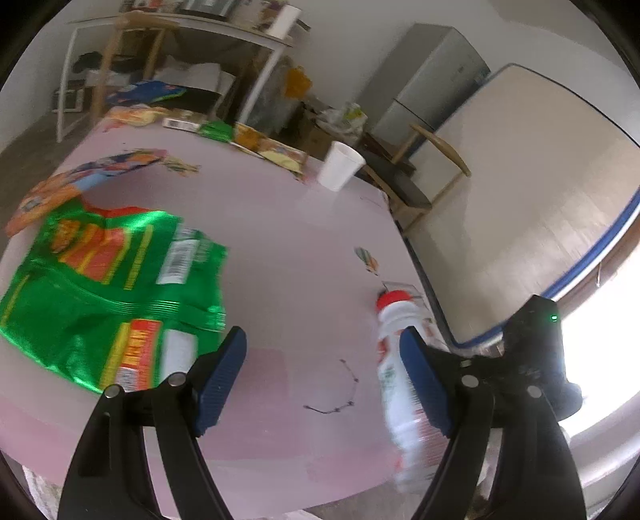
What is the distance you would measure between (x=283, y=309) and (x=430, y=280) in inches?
54.31

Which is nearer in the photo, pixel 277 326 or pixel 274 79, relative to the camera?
pixel 277 326

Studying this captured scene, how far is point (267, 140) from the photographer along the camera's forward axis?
433 millimetres

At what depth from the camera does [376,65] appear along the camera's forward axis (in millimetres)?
1593

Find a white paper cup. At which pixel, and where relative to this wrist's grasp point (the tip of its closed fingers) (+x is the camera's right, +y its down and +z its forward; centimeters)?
(340,166), offset (3.8, -22.6, 29.8)

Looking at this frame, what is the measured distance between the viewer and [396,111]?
1.506 metres

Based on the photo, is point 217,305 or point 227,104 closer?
point 217,305

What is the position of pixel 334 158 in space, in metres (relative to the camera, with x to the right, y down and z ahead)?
(0.026, -0.205, 0.424)

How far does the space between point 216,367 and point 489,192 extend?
1.565 metres

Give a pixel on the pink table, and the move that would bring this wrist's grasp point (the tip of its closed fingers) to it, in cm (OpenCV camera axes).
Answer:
(300, 248), offset (-2.4, -6.1, 18.2)

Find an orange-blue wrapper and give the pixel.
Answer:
(80,180)

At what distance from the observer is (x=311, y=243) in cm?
33.1

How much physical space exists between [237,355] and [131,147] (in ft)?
1.218

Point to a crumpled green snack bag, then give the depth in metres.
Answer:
(108,288), 0.140 metres

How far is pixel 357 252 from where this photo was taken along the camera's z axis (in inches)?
14.74

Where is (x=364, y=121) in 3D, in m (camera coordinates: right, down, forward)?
(0.335, -1.115, 1.589)

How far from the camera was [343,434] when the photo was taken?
0.607 ft

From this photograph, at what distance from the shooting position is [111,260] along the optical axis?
154mm

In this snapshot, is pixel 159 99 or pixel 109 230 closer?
pixel 109 230

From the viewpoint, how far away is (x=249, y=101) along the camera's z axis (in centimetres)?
82.8

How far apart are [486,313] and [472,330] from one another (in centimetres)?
11.9
